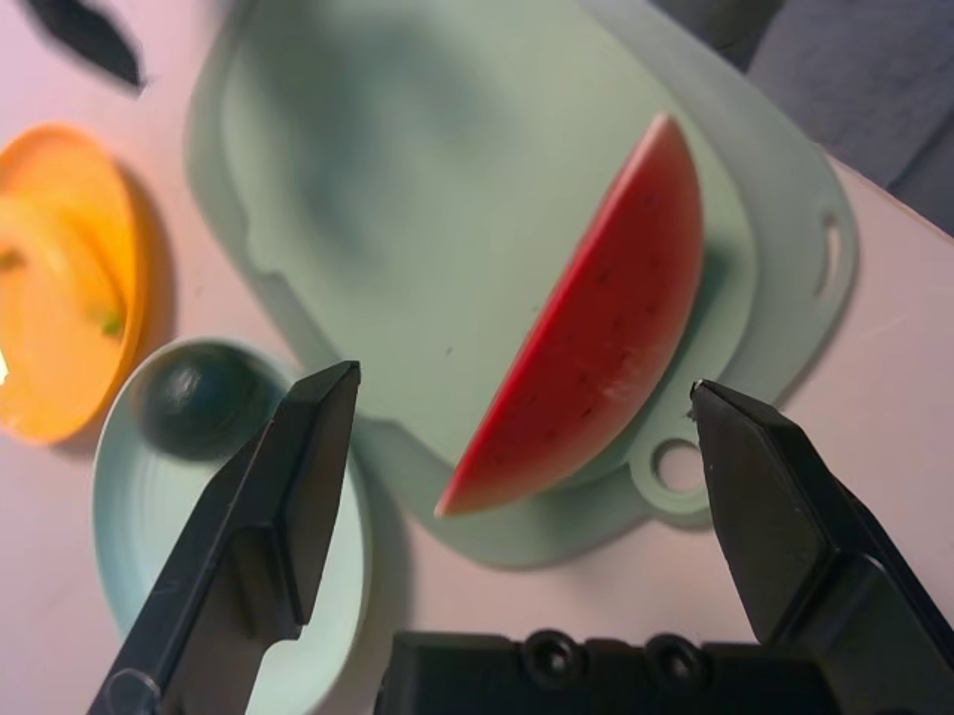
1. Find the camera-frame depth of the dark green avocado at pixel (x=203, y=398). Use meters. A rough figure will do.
Roughly 0.27 m
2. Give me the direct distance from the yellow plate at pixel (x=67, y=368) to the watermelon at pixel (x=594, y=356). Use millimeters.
Roughly 363 mm
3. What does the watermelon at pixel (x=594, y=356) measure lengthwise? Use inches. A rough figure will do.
Roughly 5 in
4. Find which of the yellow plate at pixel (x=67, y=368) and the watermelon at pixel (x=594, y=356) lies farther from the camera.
The yellow plate
